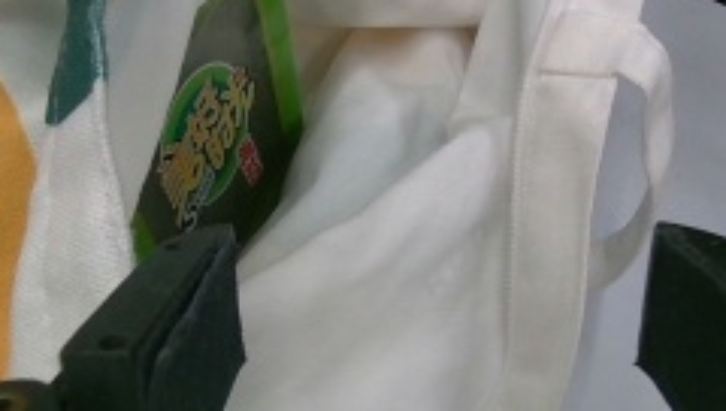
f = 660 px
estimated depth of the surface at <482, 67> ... 291 mm
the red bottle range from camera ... Red bottle not visible
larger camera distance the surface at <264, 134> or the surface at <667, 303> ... The surface at <264, 134>
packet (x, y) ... <213, 143>
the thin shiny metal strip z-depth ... Thin shiny metal strip not visible
